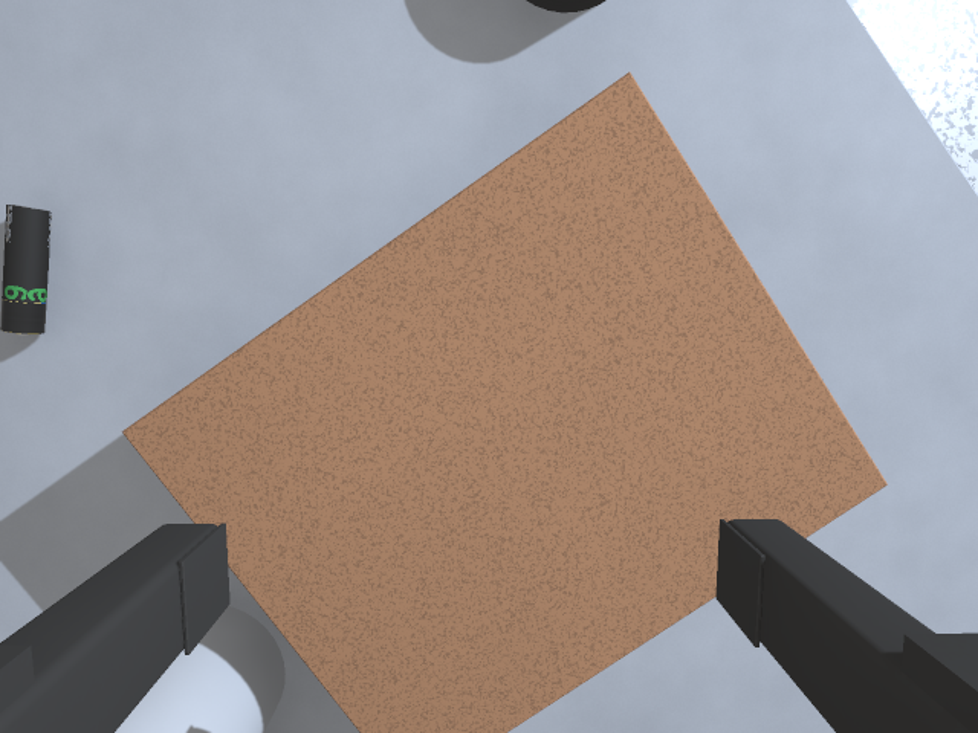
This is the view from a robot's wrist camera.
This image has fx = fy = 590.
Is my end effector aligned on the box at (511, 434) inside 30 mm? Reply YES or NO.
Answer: YES
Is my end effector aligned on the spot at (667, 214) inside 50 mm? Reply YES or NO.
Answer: NO
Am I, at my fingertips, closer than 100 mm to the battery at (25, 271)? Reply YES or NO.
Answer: NO
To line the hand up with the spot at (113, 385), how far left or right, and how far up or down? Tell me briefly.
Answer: Approximately 154 mm left and 16 mm up.
